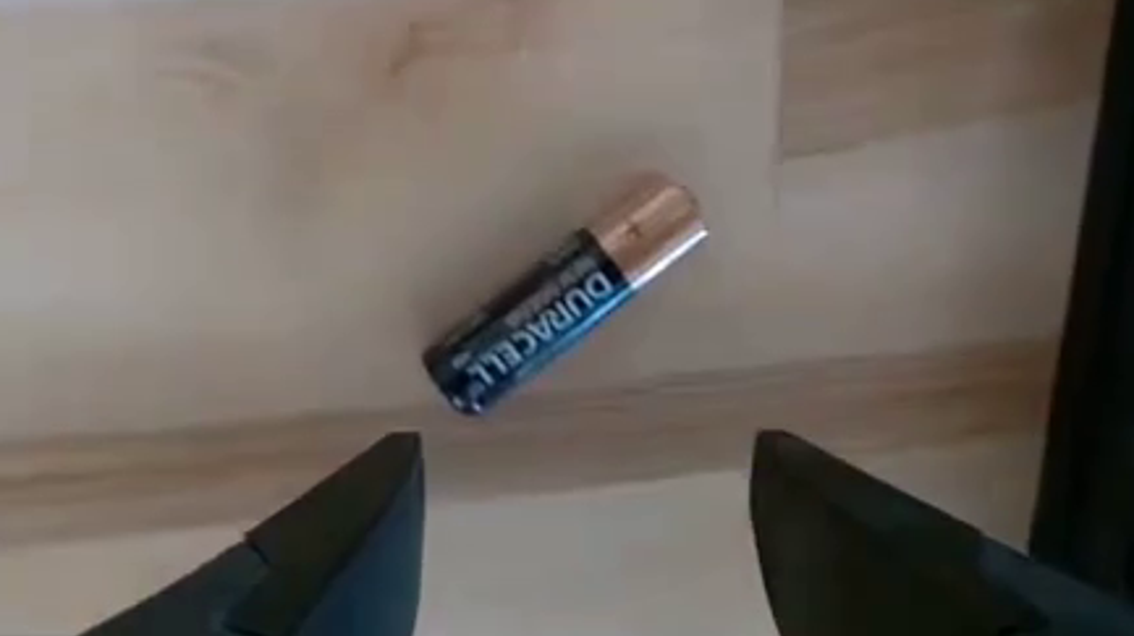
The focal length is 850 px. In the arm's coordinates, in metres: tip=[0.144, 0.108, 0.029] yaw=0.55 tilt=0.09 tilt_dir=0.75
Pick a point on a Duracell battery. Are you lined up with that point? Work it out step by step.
Duracell battery: at (614, 255)
Spot straight below the gripper: (542, 375)
Gap right in the image ~ 0.011 m
Gap up in the image ~ 0.020 m
Image right, in the arm's axes = (cos(yaw), sin(yaw)) = (cos(0.55), sin(0.55)) = (0.853, 0.523)
Image up, in the arm's axes = (-sin(yaw), cos(yaw)) = (-0.523, 0.853)
Move = gap right * image right + gap up * image up = 0.011 * (0.853, 0.523) + 0.020 * (-0.523, 0.853) = (-0.001, 0.023) m
Target = tip + move = (0.144, 0.108) + (-0.001, 0.023) = (0.143, 0.131) m
Distance to move = sqrt((-0.001)**2 + 0.023**2) = 0.023 m
Lined up (within 0.02 m)? 0.023 >= 0.02, so no
